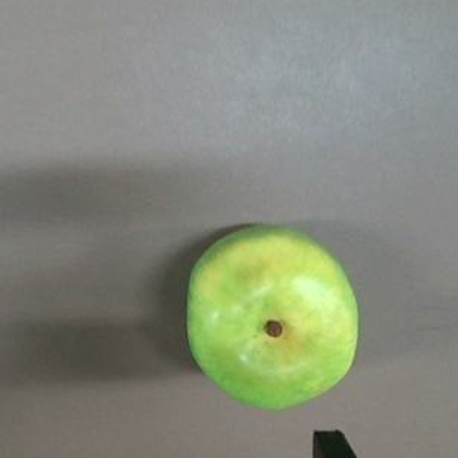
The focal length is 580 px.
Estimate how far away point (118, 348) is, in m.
0.307
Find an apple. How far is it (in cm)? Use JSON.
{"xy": [272, 314], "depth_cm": 23.7}
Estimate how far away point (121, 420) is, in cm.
31.4
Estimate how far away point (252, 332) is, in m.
0.236
